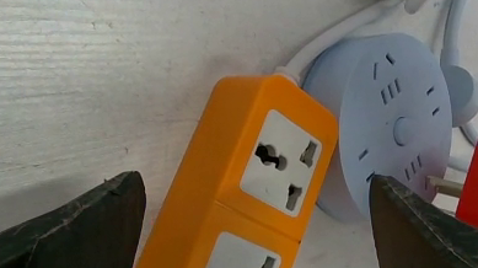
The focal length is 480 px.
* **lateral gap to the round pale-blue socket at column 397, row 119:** 7 cm right.
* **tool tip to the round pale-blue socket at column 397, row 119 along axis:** 8 cm.
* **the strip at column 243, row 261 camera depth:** 18 cm.
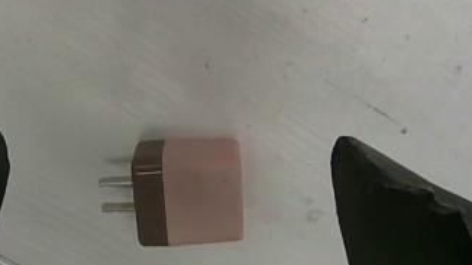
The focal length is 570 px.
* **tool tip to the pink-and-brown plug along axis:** 3 cm.
